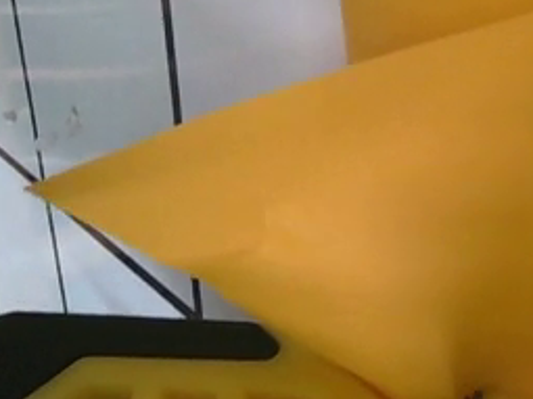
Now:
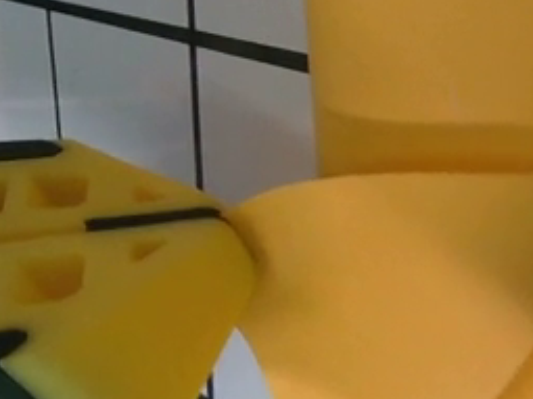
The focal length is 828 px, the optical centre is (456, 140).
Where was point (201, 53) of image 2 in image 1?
out of view
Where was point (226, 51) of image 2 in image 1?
out of view
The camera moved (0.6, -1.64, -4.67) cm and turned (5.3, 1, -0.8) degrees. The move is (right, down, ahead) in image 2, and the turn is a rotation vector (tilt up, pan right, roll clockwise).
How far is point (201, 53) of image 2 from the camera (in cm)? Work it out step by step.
Same point in image 1: out of view, so can't triangulate
Depth by eye ≈ 19.5 cm
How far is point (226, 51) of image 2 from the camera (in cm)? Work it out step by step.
Same point in image 1: out of view, so can't triangulate
Depth by eye ≈ 18.7 cm
